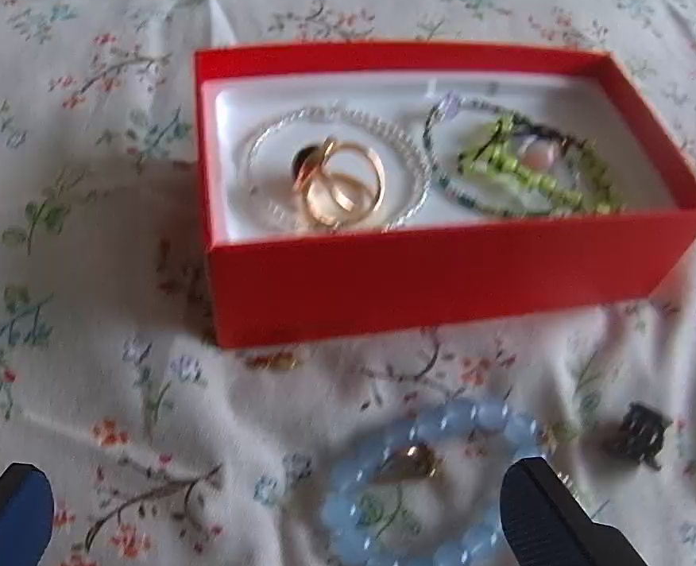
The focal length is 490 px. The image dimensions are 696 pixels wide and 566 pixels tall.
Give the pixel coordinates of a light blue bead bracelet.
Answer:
(411,563)

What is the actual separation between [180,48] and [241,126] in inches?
3.93

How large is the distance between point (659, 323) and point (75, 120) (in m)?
0.27

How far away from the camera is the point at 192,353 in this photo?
186mm

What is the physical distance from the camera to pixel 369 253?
0.536 ft

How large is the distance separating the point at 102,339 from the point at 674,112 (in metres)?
0.32

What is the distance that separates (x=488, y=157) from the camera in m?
0.21

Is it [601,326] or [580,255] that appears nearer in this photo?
[580,255]

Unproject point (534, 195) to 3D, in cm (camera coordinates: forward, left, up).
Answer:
(20.0, -6.7, 3.1)

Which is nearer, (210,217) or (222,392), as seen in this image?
(210,217)

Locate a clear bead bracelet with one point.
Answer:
[407,149]

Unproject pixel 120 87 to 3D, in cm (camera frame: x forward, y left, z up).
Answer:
(24.6, 10.4, 9.2)

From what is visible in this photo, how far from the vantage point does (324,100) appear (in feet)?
0.70

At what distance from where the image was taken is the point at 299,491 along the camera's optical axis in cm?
17.4

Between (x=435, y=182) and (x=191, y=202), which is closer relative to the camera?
(x=435, y=182)

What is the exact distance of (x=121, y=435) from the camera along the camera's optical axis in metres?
0.17

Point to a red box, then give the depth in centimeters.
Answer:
(447,277), 18.2 centimeters

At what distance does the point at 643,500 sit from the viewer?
0.606 ft

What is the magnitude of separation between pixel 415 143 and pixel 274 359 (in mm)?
93

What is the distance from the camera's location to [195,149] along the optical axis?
0.774ft
